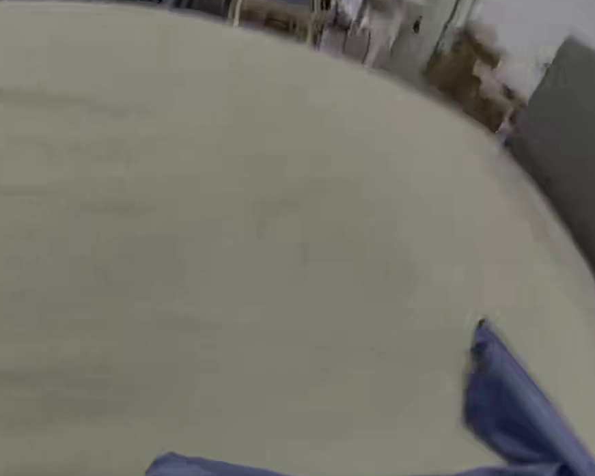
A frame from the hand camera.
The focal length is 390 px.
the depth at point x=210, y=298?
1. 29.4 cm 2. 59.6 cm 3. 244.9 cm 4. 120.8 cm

1.

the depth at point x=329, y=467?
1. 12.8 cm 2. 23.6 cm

2.

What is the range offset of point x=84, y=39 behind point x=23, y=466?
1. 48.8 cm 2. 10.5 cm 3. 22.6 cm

1.

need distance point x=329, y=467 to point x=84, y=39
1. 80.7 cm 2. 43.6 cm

1.

